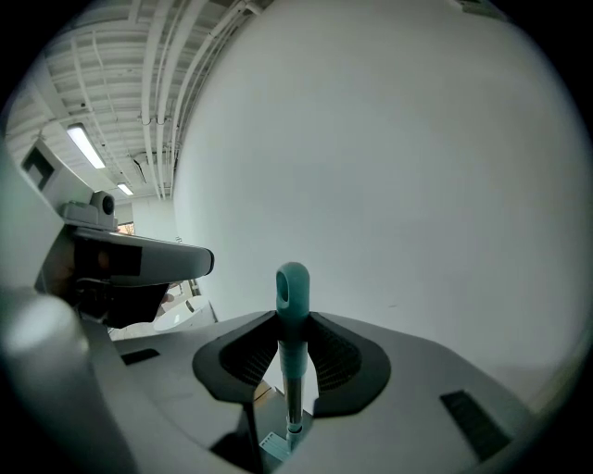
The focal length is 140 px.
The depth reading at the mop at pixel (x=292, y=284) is 95 mm.
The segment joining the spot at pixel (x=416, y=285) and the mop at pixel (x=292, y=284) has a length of 189 mm.
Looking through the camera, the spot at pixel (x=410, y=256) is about 162 mm away.
